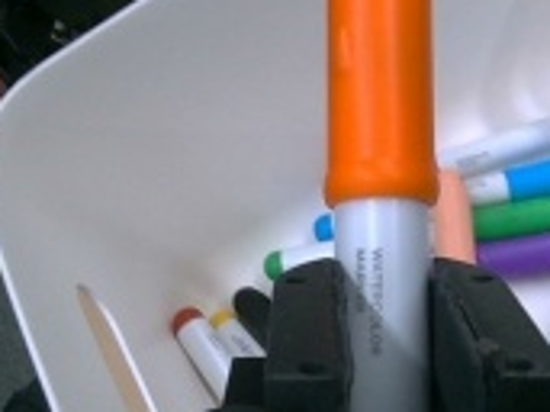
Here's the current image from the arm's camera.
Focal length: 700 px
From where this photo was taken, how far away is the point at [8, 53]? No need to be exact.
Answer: Depth: 33 cm.
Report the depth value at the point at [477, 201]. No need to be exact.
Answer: 30 cm from the camera.
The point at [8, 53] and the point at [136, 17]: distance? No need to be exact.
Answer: About 12 cm apart.
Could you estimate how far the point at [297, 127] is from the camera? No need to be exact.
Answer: Estimated at 29 cm.
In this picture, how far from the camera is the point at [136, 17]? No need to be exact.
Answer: 23 cm, roughly.
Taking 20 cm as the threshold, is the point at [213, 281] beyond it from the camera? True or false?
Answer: true
